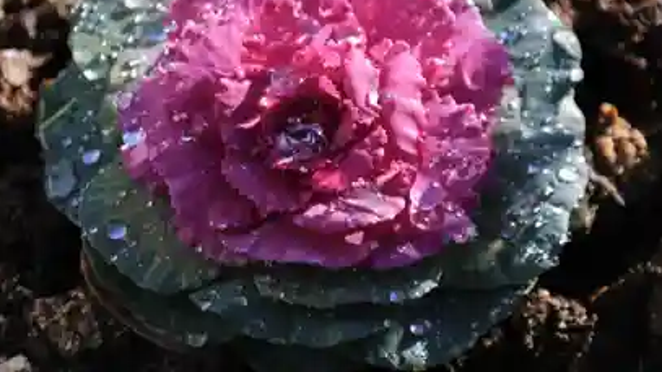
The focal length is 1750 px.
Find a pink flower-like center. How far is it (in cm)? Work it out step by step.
Location: (319, 111)
Edge pixels: (121, 114), (495, 104)
Apparent span = √((495 - 121)² + (114 - 104)²) = 374 px
Physical span ≈ 13.2 cm
Distance from the camera = focal length × physical span / apparent span = 1750 × 13.2 / 374 = 61.8 cm
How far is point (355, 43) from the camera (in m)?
0.615
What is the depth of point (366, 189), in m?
0.606
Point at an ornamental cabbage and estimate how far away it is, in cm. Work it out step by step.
Location: (317, 142)
Edge pixels: (39, 132), (581, 147)
Apparent span = √((581 - 39)² + (147 - 132)²) = 542 px
Physical span ≈ 19.7 cm
Distance from the camera = focal length × physical span / apparent span = 1750 × 19.7 / 542 = 63.6 cm
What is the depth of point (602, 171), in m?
0.748
